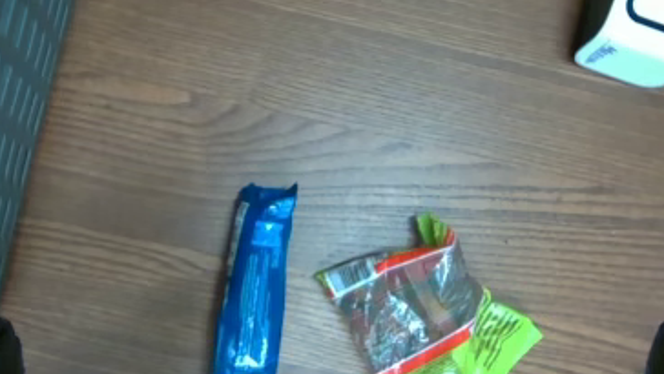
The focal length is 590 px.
> In this picture, how far from the camera is the spot at column 50, row 112?
A. 66.5 cm
B. 32.0 cm
C. 46.2 cm
C
> Where along the depth axis is the spot at column 385, row 135, counting from the camera?
A. 87.9 cm
B. 50.1 cm
B
> Depth of the spot at column 117, row 212 from the viewer?
A. 118.8 cm
B. 28.9 cm
C. 46.2 cm
D. 74.1 cm
C
> How far are the spot at column 373, row 227 and the spot at column 117, row 212 from each other?
A. 34.0 cm
B. 12.1 cm
C. 20.3 cm
C
> Measure the spot at column 369, row 172 to the spot at column 385, row 135, straight line.
A. 6.9 cm
B. 3.4 cm
B
> How far does the camera sit from the spot at column 373, row 227?
A. 17.7 cm
B. 35.0 cm
C. 24.9 cm
D. 49.2 cm
D
> what is distance of the spot at column 520, row 37 to the camera
A. 81.5 cm
B. 52.9 cm
B
> In this picture, how far from the camera is the spot at column 369, row 172?
A. 49.6 cm
B. 23.1 cm
A
